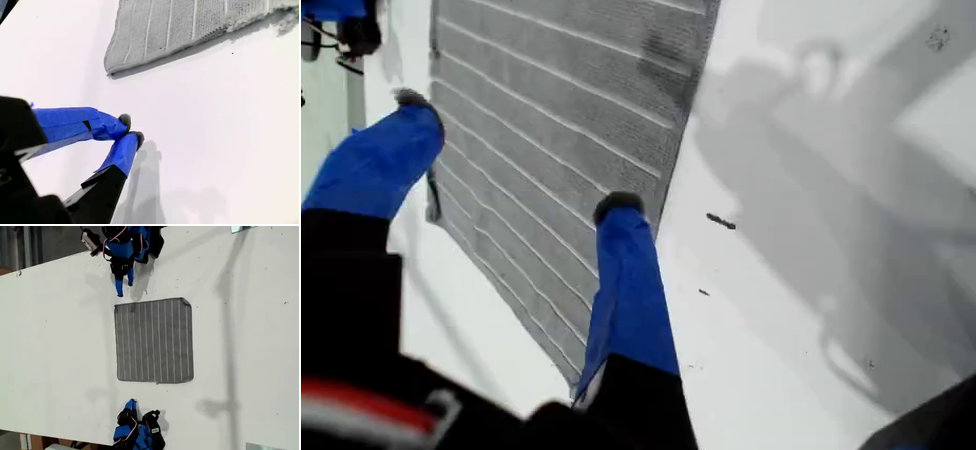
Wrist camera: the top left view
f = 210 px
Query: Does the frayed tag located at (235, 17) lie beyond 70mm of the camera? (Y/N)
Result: Y
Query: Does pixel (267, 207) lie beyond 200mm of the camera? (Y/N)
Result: N
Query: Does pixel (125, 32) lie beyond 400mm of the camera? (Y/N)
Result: N
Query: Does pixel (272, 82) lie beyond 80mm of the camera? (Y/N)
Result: Y
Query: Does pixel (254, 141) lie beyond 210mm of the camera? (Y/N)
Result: N
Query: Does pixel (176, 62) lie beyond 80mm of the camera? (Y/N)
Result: Y
